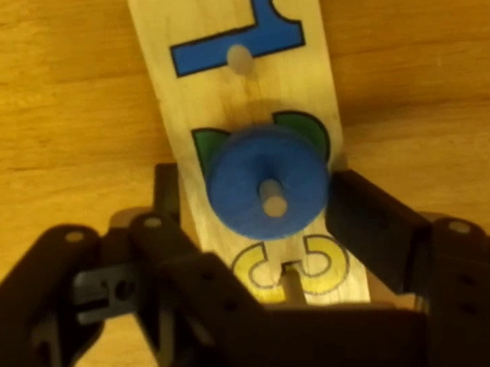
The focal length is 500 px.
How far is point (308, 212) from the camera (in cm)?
15.4
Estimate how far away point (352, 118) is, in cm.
16.6
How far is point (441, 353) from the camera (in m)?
0.07
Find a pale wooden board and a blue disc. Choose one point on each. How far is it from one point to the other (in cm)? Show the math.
Pale wooden board: at (191, 9), depth ≈ 15.2 cm
Blue disc: at (267, 152), depth ≈ 15.0 cm
Difference across the image ≈ 5.0 cm
Depth difference = 15.2 - 15.0 = 0.2 cm
Total distance = sqrt(difference across the image^2 + depth difference^2) = sqrt(5.0^2 + 0.2^2) = 5.0 cm
